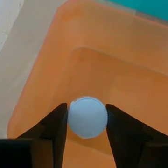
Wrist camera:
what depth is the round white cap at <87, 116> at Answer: 9.8 centimeters
